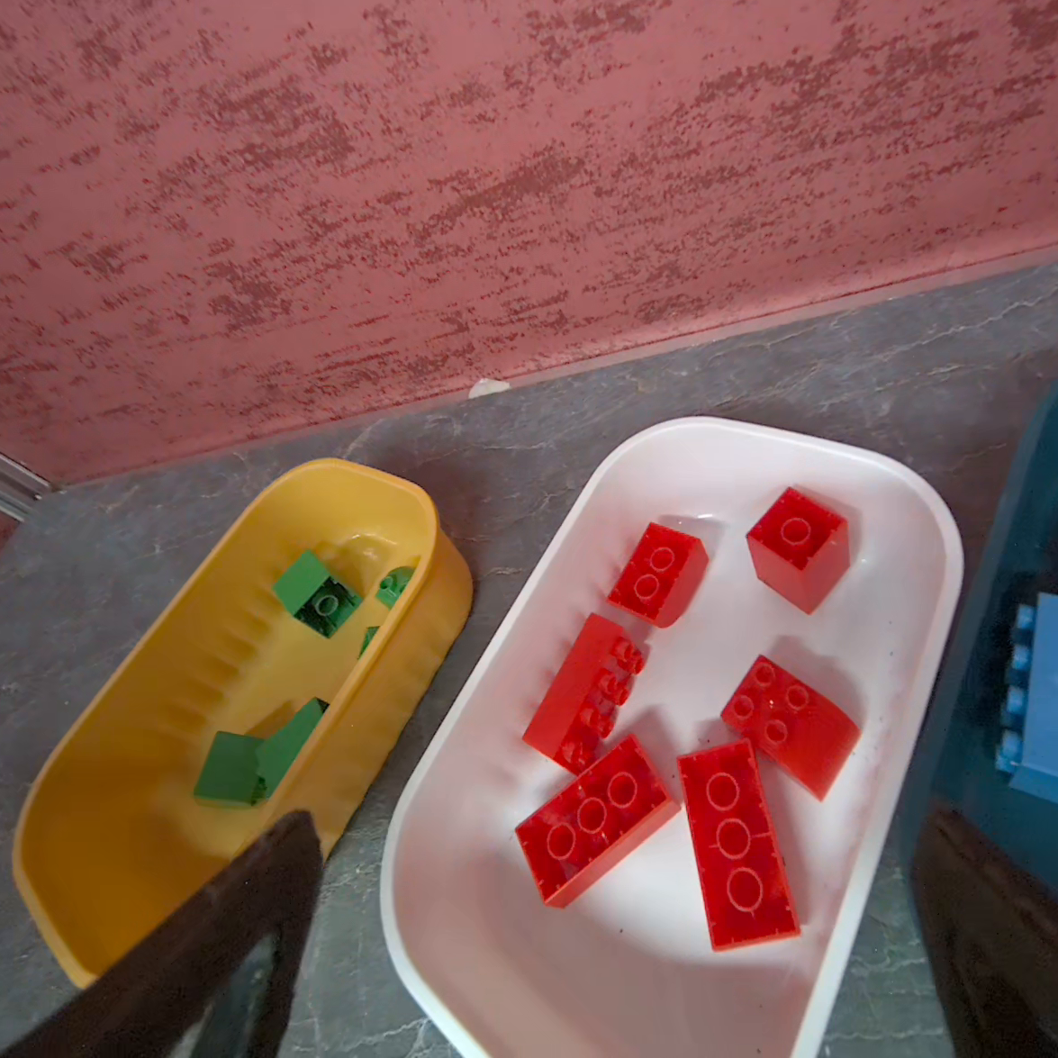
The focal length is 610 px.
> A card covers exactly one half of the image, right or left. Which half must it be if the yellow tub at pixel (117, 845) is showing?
Right.
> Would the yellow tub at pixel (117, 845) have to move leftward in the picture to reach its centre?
No.
